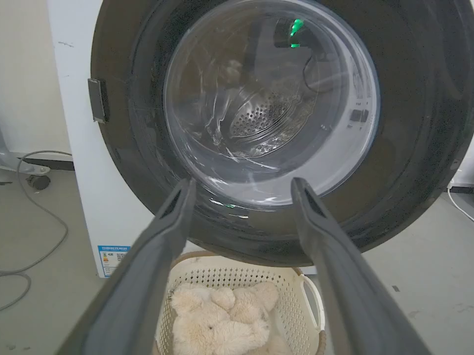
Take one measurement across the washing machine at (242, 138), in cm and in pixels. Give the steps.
Physical span ≈ 55.3 cm
Endpoints: (69, 138), (470, 138)
Apparent span = 470 - 69 = 401 px
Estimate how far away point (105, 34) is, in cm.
29.8
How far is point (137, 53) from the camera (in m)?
0.32
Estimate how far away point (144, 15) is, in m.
0.30
